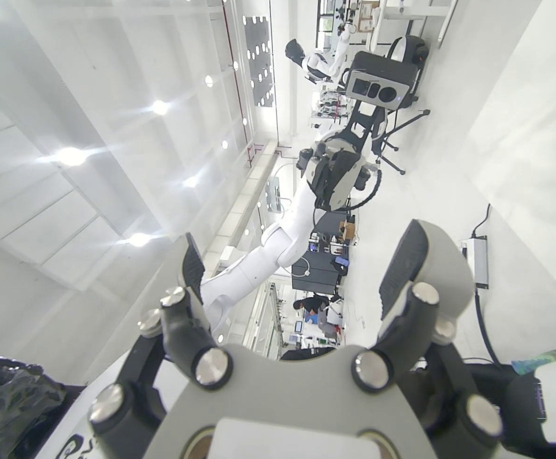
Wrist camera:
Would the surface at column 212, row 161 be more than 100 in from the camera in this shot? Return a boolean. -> True
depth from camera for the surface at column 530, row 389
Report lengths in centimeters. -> 50.3 cm
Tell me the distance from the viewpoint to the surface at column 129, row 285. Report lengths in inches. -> 172.5 in
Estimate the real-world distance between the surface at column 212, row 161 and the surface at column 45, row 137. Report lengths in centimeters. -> 307.4 cm
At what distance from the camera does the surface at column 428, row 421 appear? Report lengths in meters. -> 0.059 m
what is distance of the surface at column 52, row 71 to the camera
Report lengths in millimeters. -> 2922 mm
